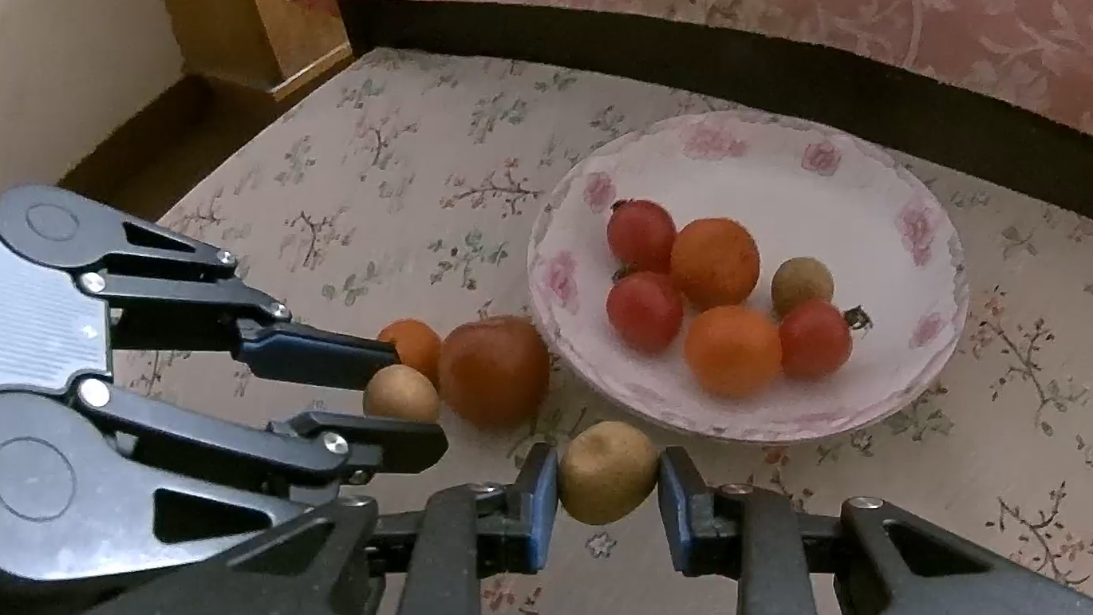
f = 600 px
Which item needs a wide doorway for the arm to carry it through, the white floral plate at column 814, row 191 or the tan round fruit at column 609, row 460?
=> the white floral plate
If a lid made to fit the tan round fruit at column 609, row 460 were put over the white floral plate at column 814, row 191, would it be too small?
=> yes
